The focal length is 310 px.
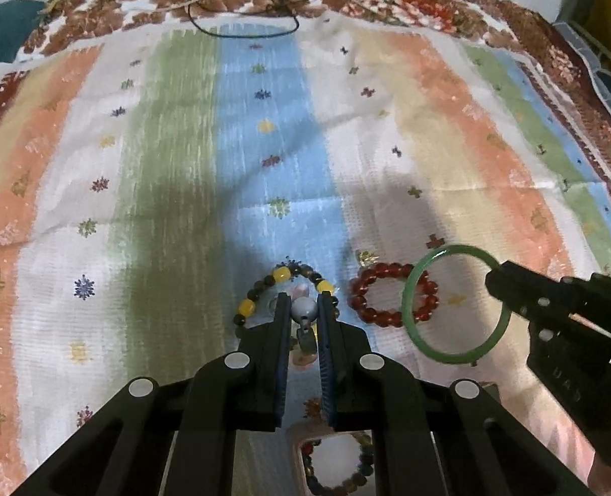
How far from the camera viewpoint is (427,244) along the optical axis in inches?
11.04

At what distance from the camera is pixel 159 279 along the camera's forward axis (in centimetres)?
23.8

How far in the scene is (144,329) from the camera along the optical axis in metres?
0.217

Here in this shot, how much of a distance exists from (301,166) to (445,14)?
64.9cm

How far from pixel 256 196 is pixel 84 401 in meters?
0.241

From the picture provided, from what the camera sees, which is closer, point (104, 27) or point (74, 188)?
point (74, 188)

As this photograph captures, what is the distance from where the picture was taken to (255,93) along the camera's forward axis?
0.349m

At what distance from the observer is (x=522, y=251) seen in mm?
296

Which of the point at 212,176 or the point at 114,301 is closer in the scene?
the point at 114,301

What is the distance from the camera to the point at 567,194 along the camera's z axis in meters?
0.362

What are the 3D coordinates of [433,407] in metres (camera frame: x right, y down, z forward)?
(0.033, 0.041, 0.067)

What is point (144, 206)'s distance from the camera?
26.4 centimetres

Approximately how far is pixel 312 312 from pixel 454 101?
0.444 m

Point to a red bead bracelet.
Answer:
[373, 293]

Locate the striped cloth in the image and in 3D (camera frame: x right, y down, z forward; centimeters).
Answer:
[449,107], at (21.6, -20.6, 39.2)

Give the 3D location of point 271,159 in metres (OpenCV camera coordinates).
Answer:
(-0.035, -0.090, 0.305)

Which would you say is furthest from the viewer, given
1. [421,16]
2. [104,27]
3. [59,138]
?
[421,16]

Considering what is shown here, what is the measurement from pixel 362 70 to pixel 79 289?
44.8 centimetres

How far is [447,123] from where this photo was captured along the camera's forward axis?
0.372m
